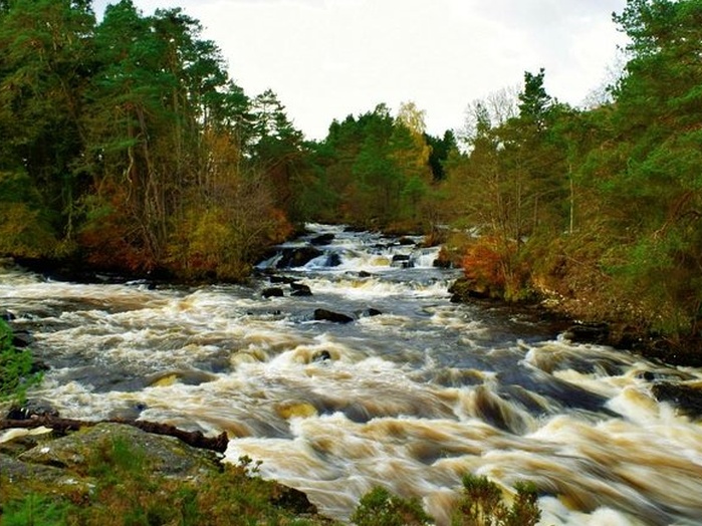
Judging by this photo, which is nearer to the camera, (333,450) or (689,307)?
(333,450)

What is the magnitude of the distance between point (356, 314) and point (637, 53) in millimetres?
10585

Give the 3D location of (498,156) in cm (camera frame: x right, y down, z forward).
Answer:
(549, -398, 2240)

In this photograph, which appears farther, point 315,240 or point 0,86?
point 315,240

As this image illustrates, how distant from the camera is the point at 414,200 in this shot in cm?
5066

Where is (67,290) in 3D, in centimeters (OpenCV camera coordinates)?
(-1116, 109, 2318)

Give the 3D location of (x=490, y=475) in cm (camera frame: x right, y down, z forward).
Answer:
(186, 283, 800)

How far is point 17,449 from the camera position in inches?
227

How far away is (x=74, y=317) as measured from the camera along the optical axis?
17.9 m

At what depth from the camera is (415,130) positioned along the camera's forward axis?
70.7 metres

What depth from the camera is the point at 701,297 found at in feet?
42.1

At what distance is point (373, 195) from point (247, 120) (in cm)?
1846

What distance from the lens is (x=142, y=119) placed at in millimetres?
27891

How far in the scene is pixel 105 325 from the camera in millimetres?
16866

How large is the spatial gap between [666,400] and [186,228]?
21.7m

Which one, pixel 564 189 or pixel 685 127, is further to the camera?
pixel 564 189

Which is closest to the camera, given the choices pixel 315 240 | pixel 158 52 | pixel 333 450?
pixel 333 450

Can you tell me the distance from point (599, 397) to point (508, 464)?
4.42 meters

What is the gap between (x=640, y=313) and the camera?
1505 cm

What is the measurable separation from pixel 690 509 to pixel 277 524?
6160mm

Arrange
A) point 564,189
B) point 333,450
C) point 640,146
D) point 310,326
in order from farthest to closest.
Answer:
point 564,189 > point 310,326 > point 640,146 > point 333,450

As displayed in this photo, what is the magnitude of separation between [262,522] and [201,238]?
2366cm

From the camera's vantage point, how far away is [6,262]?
27.6 metres
